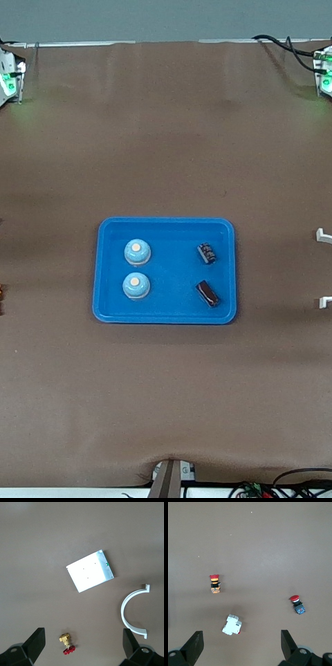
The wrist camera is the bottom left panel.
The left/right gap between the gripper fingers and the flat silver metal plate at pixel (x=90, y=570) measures 4 mm right.
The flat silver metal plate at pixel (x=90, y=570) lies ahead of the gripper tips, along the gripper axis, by 272 mm.
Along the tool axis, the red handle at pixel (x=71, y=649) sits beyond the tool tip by 345 mm.
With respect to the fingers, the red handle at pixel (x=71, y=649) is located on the left.
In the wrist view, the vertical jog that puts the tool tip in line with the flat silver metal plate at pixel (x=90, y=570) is 87 mm up.
